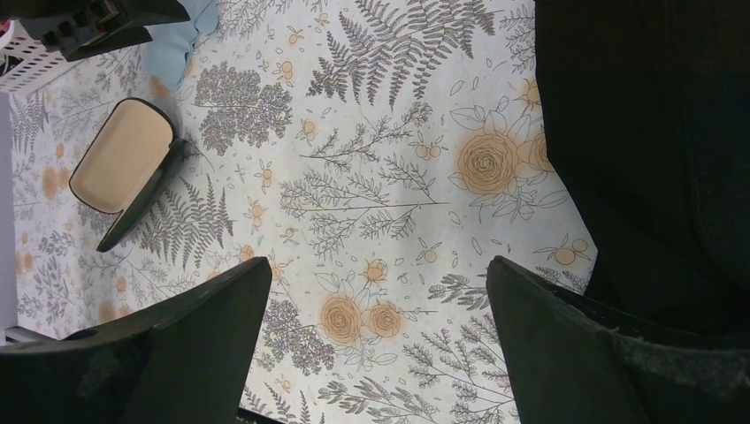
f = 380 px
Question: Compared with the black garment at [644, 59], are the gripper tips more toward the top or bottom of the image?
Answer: bottom

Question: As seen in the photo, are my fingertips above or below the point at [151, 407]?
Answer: above

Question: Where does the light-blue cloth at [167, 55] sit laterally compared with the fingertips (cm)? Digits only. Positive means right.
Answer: -22.5

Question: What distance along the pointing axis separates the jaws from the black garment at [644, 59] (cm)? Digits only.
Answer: 11.6

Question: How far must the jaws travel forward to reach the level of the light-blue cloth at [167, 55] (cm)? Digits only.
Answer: 30.9

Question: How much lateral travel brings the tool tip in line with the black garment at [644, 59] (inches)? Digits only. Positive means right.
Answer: 5.7

